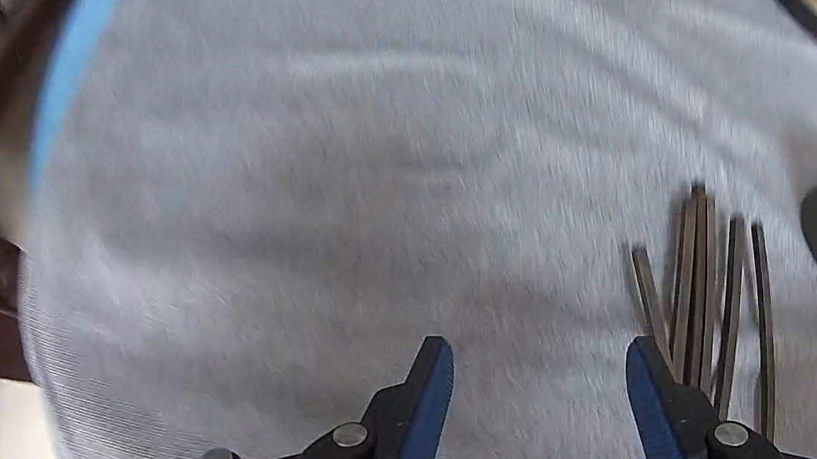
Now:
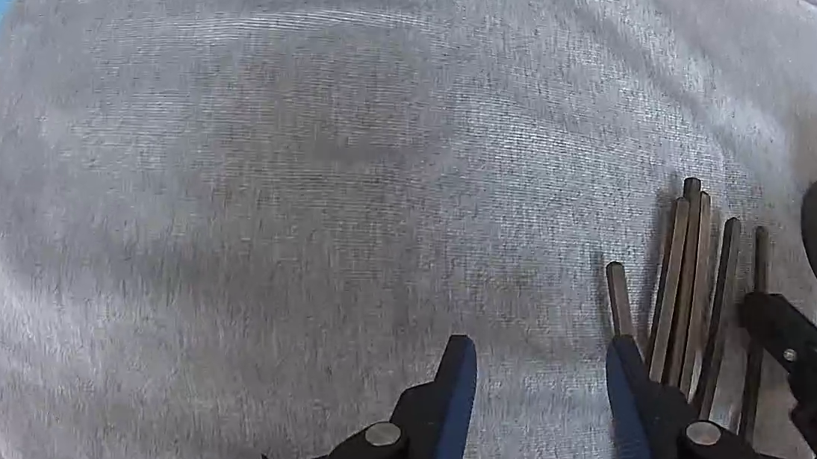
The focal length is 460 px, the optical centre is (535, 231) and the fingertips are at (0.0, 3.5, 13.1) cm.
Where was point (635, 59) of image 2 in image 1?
[644, 92]
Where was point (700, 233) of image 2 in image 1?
[708, 227]
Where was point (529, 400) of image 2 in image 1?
[574, 362]
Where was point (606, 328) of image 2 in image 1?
[635, 303]
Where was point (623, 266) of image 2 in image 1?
[646, 253]
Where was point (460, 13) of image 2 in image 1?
[501, 58]
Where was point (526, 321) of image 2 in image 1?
[569, 296]
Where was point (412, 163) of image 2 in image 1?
[471, 172]
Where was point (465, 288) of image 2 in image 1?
[517, 269]
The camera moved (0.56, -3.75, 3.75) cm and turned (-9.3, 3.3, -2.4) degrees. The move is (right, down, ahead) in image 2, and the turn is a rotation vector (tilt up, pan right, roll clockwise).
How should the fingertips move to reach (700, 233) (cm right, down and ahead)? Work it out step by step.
In image 1: (708, 227)
Lens distortion: small
Corrected for the turn = (708, 227) rotated by (9.3, -3.3, 2.4) degrees = (682, 159)
Shift in y = 159 - 233 = -74 px
Pixels from centre = 159 - 231 = -72 px
Depth = (focal length * move down - pixels from centre * move ahead) / shift = (460 * (-3.75) - (-72) * 3.75) / (-74) = (-1725 - (-270)) / (-74) = -1455 / (-74) = 19.7 cm
Right of the camera ~ 7.3 cm
Down from the camera ~ 0.1 cm
Offset = (right, down, depth) - fingertips = (7.3, 0.1, 19.7) - (0.0, 3.5, 13.1) = (7.3, -3.4, 6.6) cm
If I closed now, would that point be between the fingertips? no
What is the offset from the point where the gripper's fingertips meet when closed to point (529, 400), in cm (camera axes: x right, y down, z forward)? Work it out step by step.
In image 1: (574, 362)
Lens distortion: small
Corrected for the turn = (574, 362) rotated by (9.3, -3.3, 2.4) degrees = (543, 285)
Shift in y = 285 - 400 = -115 px
Pixels from centre = 285 - 231 = 54 px
Depth = (focal length * move down - pixels from centre * move ahead) / shift = (460 * (-3.75) - 54 * 3.75) / (-115) = (-1725 - 202.5) / (-115) = -1927.5 / (-115) = 16.8 cm
Right of the camera ~ -0.3 cm
Down from the camera ~ 6.5 cm
Offset = (right, down, depth) - fingertips = (-0.3, 6.5, 16.8) - (0.0, 3.5, 13.1) = (-0.3, 3.0, 3.7) cm
If I closed now, would that point be between the fingertips? no
